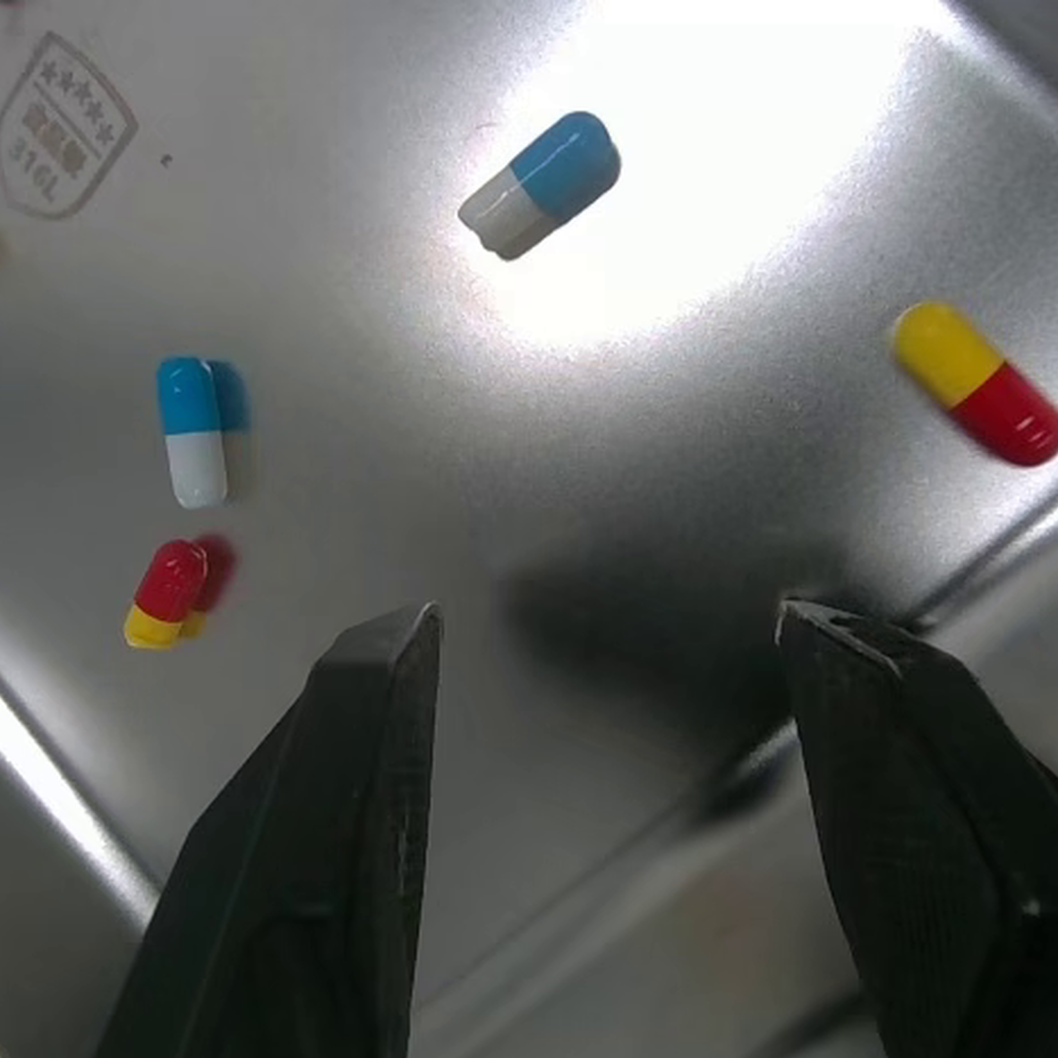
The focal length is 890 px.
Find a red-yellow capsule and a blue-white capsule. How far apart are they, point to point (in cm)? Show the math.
Red-yellow capsule: at (977, 384), depth ≈ 9.1 cm
Blue-white capsule: at (540, 184), depth ≈ 10.1 cm
Gap in the image plane ≈ 5.1 cm
Depth gap = 10.1 − 9.1 = 1.0 cm
Distance = √(gap in the image plane² + depth gap²) = √(5.1² + 1.0²) = 5.2 cm
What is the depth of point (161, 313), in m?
0.127
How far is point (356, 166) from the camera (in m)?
0.114
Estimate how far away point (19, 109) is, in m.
0.130
